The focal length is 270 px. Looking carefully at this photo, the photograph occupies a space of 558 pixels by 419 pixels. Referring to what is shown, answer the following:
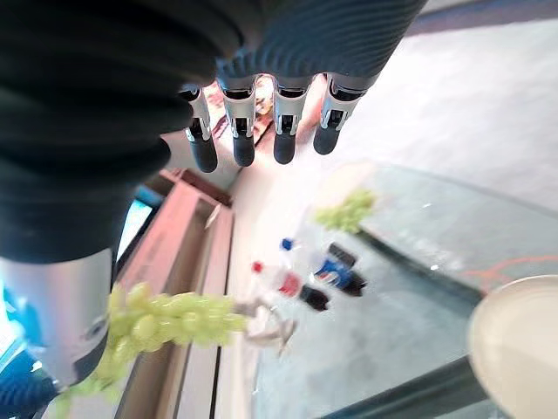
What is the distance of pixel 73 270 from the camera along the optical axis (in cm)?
7.3

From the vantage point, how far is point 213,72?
71 mm

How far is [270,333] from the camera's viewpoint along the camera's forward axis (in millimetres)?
726

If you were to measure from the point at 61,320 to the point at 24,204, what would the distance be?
70mm

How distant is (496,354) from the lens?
36.6cm

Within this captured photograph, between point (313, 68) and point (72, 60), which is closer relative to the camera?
point (72, 60)

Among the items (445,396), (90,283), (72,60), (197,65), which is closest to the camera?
(72,60)

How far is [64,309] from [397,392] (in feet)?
1.768

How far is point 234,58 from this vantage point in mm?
78

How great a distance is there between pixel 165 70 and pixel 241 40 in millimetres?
23

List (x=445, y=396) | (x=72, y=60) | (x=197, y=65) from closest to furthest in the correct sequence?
(x=72, y=60) < (x=197, y=65) < (x=445, y=396)

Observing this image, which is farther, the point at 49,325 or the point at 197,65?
the point at 49,325

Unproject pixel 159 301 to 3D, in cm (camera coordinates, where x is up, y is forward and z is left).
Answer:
(-8.7, 30.7, 11.9)

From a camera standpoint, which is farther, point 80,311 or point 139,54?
point 80,311

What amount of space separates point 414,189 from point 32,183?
0.787 m

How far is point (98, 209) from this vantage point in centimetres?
5.6

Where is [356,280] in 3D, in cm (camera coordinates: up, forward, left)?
(-12.2, 59.1, -19.1)

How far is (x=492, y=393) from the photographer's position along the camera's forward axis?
0.341 metres

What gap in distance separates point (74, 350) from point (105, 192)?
10.9cm

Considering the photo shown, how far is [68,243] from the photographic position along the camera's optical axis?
62 millimetres

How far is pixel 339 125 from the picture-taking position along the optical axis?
0.169 metres

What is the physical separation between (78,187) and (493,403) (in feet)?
1.727

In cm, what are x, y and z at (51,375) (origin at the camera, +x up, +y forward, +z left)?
(-8.2, 14.8, 11.7)
